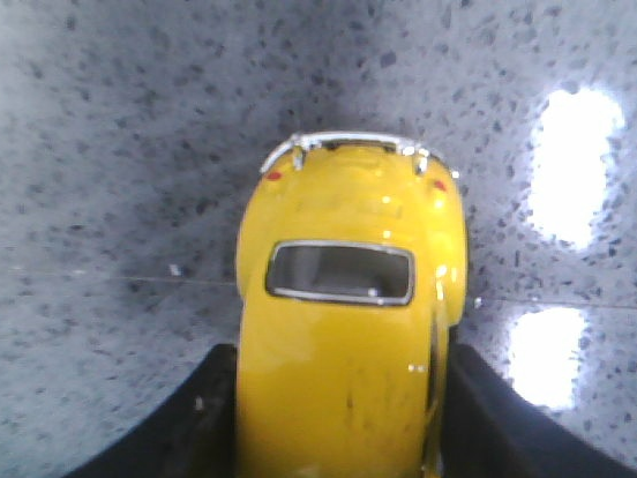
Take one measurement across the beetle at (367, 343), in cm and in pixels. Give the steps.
True span ≈ 3.7 cm
Opposite edges: (239, 343), (447, 344)
Span in the image = √((447 − 239)² + (344 − 343)²) = 208 px
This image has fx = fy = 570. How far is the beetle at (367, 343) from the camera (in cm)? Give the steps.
Depth = focal length × true span / span in the image = 570 × 3.7 / 208 = 10.1 cm
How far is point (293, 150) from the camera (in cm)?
11.3
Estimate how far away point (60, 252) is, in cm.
14.3
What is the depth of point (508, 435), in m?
0.08
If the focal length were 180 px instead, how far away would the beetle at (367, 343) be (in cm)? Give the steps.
Depth = focal length × true span / span in the image = 180 × 3.7 / 208 = 3.2 cm
